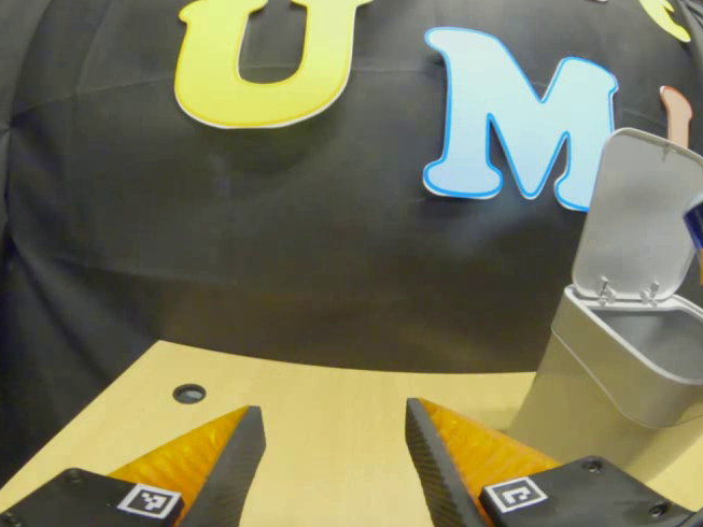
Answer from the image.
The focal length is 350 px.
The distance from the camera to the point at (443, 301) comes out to 534 mm.
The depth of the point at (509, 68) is 410 mm.
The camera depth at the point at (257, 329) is 559 mm.
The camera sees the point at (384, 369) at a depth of 578 mm.
